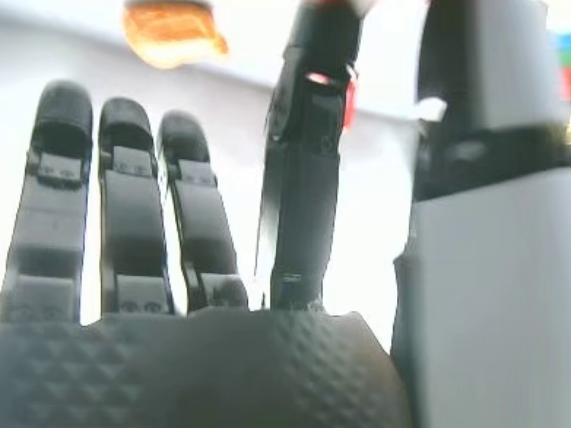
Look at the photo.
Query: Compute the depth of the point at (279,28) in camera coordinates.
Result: 274 mm
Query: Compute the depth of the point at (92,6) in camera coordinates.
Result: 260 mm
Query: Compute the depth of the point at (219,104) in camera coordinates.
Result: 405 mm
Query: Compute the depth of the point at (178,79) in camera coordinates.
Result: 376 mm
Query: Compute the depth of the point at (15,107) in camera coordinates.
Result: 303 mm
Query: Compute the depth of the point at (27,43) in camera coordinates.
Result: 301 mm
